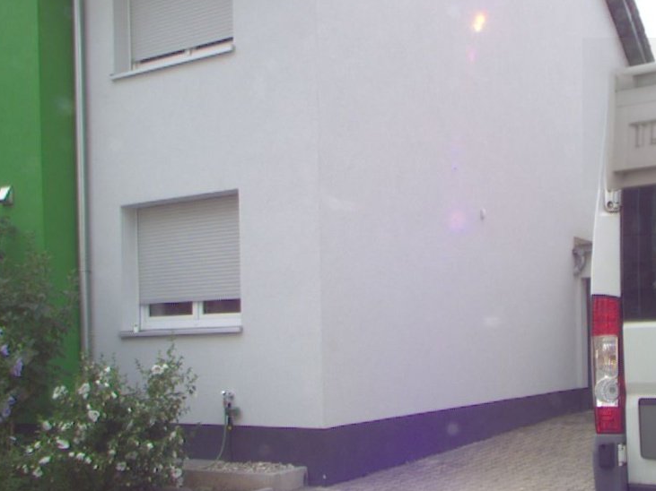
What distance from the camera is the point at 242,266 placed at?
341 inches

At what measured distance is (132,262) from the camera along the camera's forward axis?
9807mm

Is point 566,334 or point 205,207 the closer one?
point 205,207

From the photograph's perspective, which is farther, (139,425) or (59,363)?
(59,363)

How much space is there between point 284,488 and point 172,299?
8.69ft

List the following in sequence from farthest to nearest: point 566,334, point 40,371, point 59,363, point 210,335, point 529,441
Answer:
point 566,334, point 529,441, point 59,363, point 210,335, point 40,371

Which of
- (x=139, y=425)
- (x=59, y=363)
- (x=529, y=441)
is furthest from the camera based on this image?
(x=529, y=441)

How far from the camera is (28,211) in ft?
32.2

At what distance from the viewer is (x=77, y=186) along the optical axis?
32.7 feet

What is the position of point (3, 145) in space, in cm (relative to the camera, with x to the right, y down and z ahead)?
(-347, -100, 1014)

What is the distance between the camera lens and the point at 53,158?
9779 millimetres

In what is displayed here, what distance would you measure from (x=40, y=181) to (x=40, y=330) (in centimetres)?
214

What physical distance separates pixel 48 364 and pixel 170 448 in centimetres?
166

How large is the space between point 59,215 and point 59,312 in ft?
5.97

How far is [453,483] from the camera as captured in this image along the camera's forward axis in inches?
309

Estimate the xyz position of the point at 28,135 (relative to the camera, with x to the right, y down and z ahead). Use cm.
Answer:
(-313, -107, 989)

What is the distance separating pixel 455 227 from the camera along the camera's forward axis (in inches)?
400

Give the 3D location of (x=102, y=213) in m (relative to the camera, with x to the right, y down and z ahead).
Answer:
(-2.40, -0.30, 9.92)

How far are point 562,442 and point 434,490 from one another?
3.29 m

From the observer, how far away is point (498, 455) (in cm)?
938

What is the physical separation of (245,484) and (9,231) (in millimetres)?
4002

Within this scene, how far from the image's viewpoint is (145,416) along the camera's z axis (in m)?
7.36

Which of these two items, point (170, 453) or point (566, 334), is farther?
point (566, 334)
